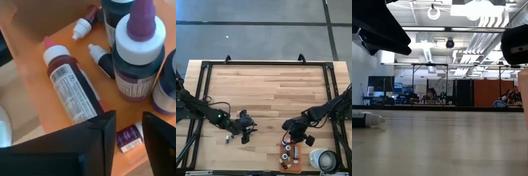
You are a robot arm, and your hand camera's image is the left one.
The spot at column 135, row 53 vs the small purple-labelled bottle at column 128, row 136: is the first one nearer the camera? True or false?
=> True.
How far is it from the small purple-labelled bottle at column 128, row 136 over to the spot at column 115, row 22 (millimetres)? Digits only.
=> 97
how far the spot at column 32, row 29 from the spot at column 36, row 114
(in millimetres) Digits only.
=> 95
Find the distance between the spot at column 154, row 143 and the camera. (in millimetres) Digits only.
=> 77
